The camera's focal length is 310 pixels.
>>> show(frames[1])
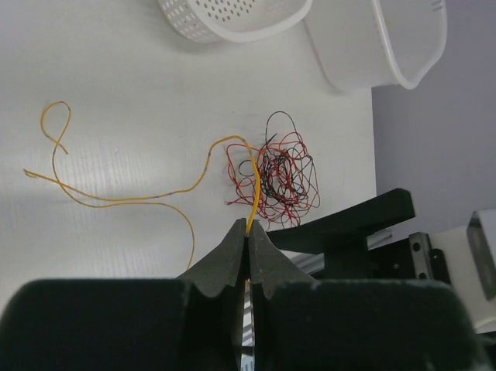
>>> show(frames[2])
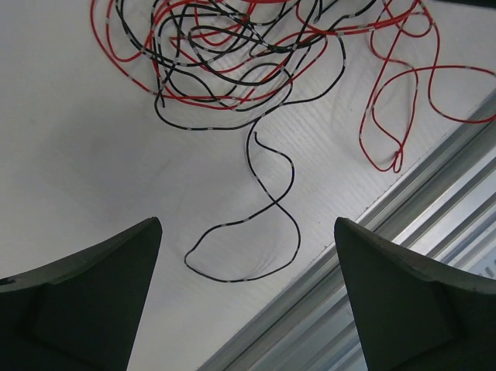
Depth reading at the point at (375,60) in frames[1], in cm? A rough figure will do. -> 49 centimetres
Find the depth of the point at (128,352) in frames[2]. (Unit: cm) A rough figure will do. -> 11 centimetres
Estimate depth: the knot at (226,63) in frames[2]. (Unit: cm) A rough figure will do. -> 18 centimetres
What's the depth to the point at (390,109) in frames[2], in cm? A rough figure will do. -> 21 centimetres
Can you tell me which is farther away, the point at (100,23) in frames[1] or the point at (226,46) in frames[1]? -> the point at (226,46) in frames[1]
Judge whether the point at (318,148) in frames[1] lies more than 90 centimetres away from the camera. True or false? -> false
